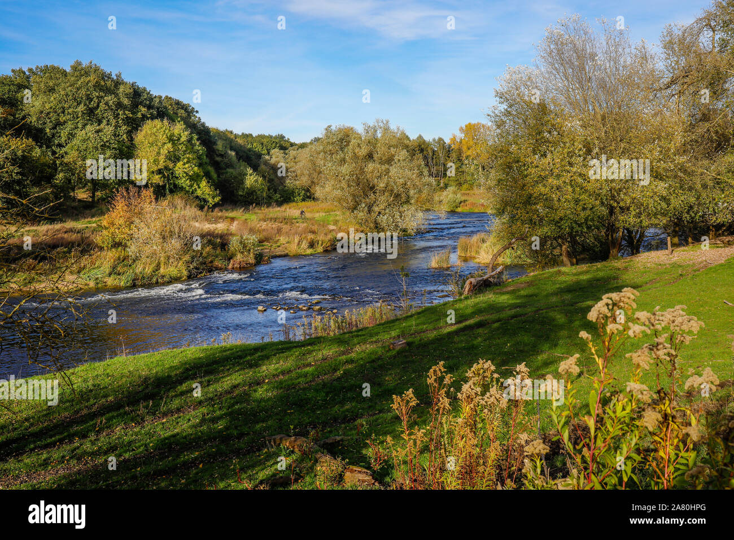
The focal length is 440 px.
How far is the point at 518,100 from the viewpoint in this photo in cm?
2402

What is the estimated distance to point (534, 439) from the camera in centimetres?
545

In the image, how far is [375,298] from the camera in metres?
22.0

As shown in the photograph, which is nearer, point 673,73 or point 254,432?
point 254,432

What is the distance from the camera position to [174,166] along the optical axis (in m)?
48.5

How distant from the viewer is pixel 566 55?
26.6 meters

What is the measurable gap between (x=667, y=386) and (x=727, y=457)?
234 inches

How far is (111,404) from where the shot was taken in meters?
9.99

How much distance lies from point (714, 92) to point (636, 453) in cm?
2654

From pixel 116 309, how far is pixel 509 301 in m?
18.0

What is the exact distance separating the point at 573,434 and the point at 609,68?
87.4ft

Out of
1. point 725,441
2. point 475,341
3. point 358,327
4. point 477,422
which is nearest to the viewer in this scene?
point 725,441

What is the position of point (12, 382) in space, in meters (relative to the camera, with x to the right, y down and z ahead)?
(-9.30, 2.94, 11.47)

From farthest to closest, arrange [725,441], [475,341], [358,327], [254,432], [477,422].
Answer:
[358,327] > [475,341] > [254,432] > [477,422] > [725,441]

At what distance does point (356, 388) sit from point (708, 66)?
23270mm

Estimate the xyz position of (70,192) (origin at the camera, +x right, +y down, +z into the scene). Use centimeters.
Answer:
(-2881, -754, 4244)

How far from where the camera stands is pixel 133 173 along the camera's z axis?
45406 mm

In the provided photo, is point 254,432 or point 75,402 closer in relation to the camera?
point 254,432

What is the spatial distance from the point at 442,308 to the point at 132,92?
172 feet

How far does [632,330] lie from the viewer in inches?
108

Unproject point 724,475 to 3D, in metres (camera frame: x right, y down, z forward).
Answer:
(2.23, 1.29, 2.73)

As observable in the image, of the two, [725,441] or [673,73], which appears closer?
[725,441]

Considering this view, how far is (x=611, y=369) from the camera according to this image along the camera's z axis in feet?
30.7
